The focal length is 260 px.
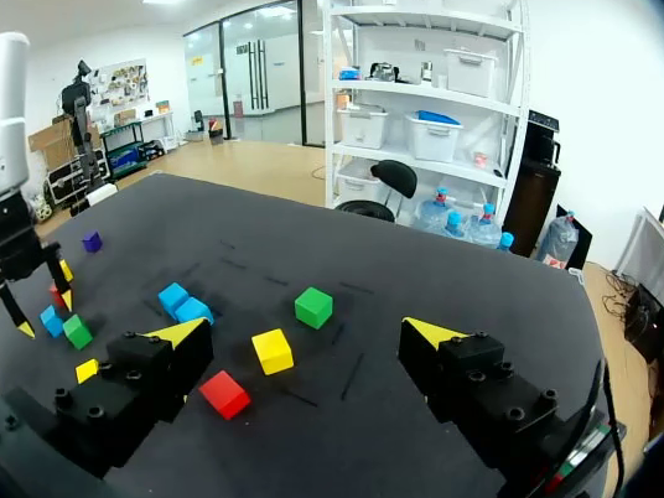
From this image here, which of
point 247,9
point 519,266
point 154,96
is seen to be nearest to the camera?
point 519,266

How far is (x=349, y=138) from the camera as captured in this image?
1.48 metres

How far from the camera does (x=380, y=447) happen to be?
0.573ft

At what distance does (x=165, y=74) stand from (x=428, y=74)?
13.804 feet

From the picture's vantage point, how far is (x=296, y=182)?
2465mm

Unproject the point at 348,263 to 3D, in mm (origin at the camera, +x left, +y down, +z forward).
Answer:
(-24, 20, 376)

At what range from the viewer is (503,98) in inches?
47.69

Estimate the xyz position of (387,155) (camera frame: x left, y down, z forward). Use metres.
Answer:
(-0.321, -0.529, 1.410)

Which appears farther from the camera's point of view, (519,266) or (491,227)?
(491,227)

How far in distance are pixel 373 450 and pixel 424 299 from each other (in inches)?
7.82

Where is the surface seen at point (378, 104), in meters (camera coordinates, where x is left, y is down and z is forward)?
(-0.342, -1.004, 1.620)

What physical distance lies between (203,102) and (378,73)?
3672 mm

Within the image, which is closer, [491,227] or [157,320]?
[157,320]

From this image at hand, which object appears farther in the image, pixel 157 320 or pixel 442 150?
pixel 442 150

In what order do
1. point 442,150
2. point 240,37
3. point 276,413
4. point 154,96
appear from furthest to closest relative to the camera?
1. point 154,96
2. point 240,37
3. point 442,150
4. point 276,413

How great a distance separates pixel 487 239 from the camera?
1.12 metres

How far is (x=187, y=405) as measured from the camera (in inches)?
7.47

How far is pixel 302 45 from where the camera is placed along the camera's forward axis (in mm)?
2582

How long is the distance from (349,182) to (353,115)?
0.44 metres

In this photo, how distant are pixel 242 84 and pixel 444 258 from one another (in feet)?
13.21

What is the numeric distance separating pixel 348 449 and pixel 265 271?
252 millimetres

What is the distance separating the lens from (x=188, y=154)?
3.29 metres

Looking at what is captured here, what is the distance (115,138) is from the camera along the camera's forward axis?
8.309 ft
